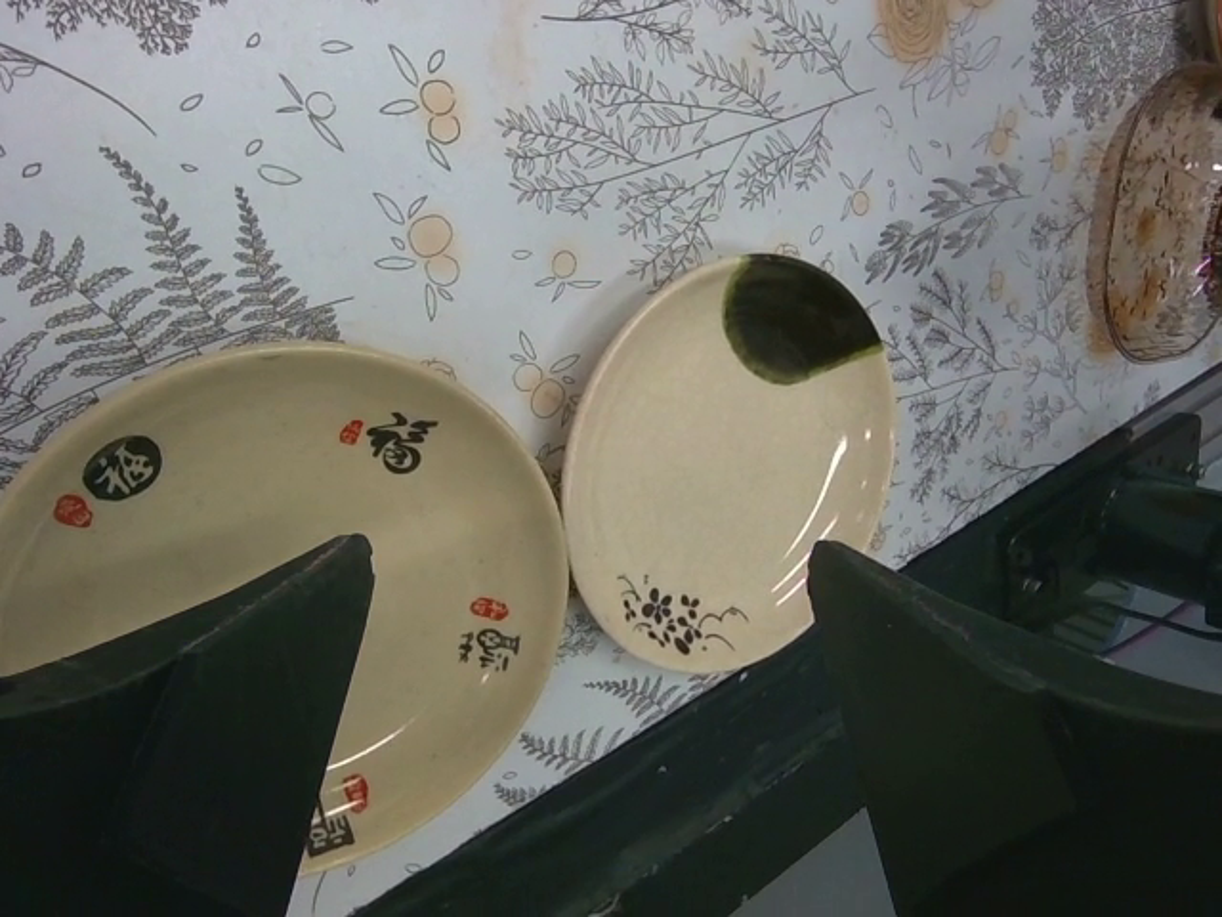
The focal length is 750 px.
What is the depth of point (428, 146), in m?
0.204
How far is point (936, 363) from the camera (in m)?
0.333
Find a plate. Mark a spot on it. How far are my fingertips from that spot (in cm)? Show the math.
Where the fingertips would meet: pixel (589, 556), depth ≈ 14.9 cm
Plate: pixel (732, 444), depth ≈ 27.8 cm
Forward = object depth − fingertip depth = 27.8 − 14.9 = 12.9 cm
Right of the fingertips ≈ 5.2 cm
Down from the fingertips ≈ -2.6 cm
Distance = √(forward² + right² + down²) = √(12.9² + 5.2² + (-2.6)²) = 14.1 cm
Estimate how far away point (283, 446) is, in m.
0.198
